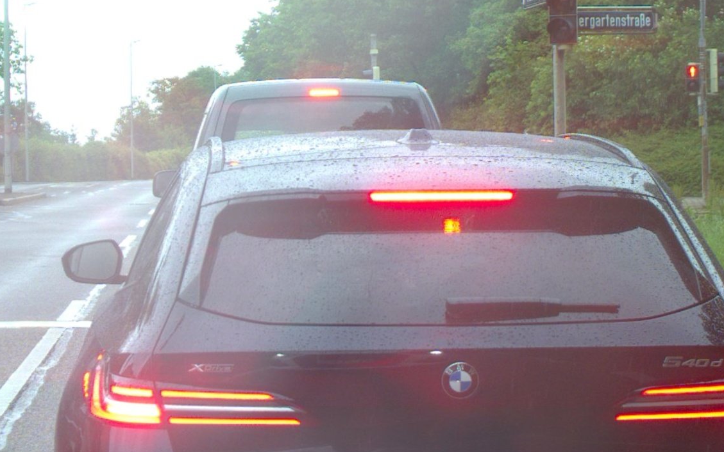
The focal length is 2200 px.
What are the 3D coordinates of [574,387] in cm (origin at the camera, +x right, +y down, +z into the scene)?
(47, 35, 485)

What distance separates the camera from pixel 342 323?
16.1ft

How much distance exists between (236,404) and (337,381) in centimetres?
23

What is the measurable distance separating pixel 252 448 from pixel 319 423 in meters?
0.16

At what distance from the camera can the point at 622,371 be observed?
4.84 meters

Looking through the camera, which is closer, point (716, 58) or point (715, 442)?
point (715, 442)

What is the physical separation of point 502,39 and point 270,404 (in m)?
54.3

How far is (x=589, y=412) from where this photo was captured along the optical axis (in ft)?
15.9

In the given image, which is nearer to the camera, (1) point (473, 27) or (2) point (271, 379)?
(2) point (271, 379)

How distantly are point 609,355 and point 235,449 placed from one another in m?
0.85

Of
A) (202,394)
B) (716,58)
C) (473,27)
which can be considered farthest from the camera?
(473,27)

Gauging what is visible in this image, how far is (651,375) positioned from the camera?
4839mm

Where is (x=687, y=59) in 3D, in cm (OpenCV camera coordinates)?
(750, -383, 5085)

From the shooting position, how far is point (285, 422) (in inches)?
188

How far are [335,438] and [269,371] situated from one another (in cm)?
20

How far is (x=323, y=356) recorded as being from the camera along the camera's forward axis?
4.87 m

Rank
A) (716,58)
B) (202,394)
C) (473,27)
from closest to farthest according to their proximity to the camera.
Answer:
(202,394)
(716,58)
(473,27)

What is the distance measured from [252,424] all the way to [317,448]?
0.15 m

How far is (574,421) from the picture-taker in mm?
4862

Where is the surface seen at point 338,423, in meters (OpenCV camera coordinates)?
(-0.05, 0.43, 4.86)

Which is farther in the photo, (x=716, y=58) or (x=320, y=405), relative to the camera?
(x=716, y=58)

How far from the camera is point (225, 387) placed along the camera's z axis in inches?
193

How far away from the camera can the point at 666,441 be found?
487 centimetres
